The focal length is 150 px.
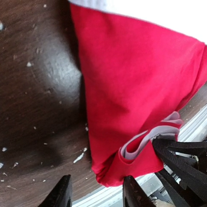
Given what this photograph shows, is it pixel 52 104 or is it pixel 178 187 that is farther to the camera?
pixel 178 187

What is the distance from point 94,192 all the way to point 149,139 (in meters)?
0.115

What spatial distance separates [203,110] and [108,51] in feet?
0.965

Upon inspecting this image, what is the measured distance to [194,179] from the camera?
9.6 cm

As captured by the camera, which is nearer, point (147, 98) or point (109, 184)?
point (147, 98)

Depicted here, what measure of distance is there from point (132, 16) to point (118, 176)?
0.106 m

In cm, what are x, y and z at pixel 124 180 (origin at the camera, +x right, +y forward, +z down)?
(1.5, 8.8, 5.2)

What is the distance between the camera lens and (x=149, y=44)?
0.171 ft

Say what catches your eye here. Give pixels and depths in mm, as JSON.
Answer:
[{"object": "bright red fabric underwear", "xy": [135, 86], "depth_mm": 63}]

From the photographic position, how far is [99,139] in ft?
0.287

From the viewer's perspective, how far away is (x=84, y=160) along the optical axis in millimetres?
112

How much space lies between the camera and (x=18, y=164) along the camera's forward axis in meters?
0.077

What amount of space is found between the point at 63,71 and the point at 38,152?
53 millimetres

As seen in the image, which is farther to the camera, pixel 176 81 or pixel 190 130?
pixel 190 130

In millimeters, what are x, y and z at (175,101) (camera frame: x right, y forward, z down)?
(52, 97, -1)

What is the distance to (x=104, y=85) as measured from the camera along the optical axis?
6.3cm

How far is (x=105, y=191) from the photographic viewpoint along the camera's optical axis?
187 millimetres

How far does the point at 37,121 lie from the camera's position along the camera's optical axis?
2.74 inches
